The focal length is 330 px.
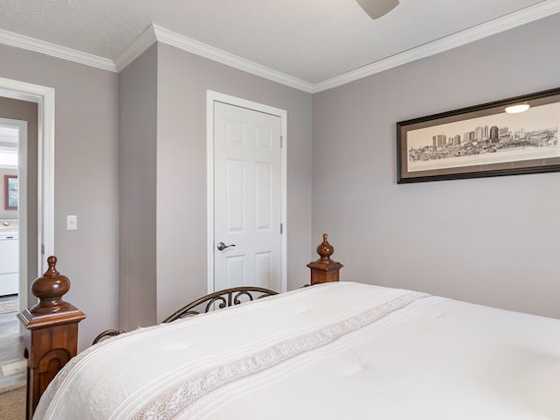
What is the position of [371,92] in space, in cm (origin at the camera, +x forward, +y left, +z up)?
(289, -79, 102)

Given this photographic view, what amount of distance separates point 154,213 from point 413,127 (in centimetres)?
206

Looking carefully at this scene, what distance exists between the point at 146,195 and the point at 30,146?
1.51 m

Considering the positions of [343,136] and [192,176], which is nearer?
[192,176]

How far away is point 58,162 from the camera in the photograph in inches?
96.9

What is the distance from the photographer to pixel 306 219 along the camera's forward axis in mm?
3329

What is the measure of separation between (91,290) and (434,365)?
255 centimetres

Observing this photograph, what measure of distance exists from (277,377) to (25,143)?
3316mm

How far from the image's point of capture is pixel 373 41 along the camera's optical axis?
8.08ft

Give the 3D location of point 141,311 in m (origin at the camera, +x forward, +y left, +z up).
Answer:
(2.45, 1.04, -0.76)

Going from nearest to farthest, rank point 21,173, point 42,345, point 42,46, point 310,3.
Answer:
point 42,345 < point 310,3 < point 42,46 < point 21,173

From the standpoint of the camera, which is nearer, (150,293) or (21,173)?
(150,293)

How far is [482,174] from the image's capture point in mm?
2263

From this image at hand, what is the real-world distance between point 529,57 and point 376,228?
59.9 inches

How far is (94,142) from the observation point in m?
2.64

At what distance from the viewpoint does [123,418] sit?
696mm

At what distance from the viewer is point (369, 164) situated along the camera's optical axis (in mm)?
2904

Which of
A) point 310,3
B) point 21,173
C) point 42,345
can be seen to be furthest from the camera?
point 21,173

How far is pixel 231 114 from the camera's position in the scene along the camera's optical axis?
2.71 meters

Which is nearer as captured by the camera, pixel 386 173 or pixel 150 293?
pixel 150 293

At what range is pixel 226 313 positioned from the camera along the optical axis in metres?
1.34

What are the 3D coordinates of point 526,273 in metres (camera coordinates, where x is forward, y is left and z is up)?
(2.11, -1.54, -0.40)

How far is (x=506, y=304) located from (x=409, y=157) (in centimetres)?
120
